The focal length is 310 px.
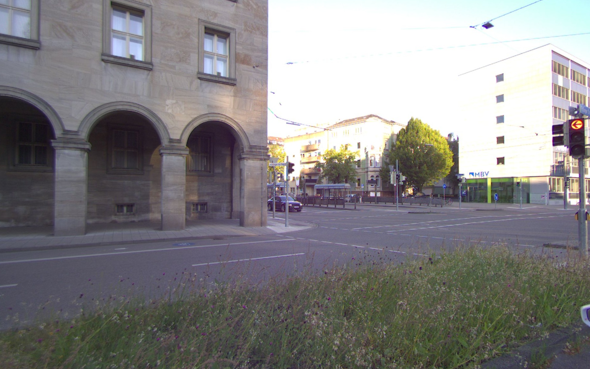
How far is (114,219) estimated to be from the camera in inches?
591

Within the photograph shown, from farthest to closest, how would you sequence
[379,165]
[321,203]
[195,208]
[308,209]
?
[379,165] → [321,203] → [308,209] → [195,208]

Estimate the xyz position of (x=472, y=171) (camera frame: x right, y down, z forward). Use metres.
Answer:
(31.49, -2.17, 54.41)

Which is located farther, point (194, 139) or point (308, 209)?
point (308, 209)

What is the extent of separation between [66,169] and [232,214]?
837cm

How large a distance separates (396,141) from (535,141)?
20.8m

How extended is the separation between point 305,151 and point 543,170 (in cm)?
4684

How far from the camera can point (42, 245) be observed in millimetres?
9651

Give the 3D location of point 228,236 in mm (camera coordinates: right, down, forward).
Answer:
(-2593, 1942, 12091)

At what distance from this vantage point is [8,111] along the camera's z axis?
43.5 feet

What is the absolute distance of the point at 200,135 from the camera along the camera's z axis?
1739cm

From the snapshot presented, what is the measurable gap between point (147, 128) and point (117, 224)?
16.1 feet

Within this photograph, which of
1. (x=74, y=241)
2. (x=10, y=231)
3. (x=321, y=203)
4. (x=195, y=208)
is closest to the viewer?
(x=74, y=241)

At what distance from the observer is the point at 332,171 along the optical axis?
2383 inches

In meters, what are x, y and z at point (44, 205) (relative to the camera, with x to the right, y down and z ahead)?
(-11.15, 0.91, 13.76)

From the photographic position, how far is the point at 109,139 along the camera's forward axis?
1508 centimetres

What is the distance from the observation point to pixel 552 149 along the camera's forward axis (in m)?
46.1

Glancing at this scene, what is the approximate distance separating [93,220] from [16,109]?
18.0 ft

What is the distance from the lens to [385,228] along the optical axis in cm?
1414

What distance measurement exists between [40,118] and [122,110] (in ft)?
14.0

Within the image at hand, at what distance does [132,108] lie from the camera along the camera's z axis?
40.9 feet

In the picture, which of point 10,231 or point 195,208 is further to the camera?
point 195,208

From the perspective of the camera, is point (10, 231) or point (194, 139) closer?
point (10, 231)
